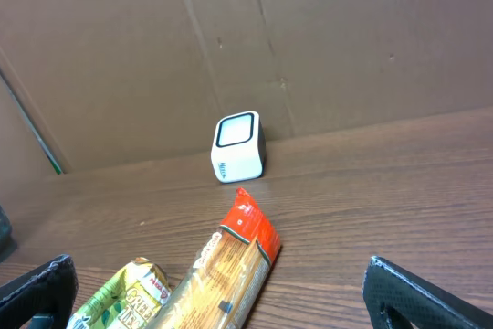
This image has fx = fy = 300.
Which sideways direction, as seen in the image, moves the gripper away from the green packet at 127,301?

right

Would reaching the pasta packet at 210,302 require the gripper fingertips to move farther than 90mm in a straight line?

yes

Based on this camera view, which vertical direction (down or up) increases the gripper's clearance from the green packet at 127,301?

up

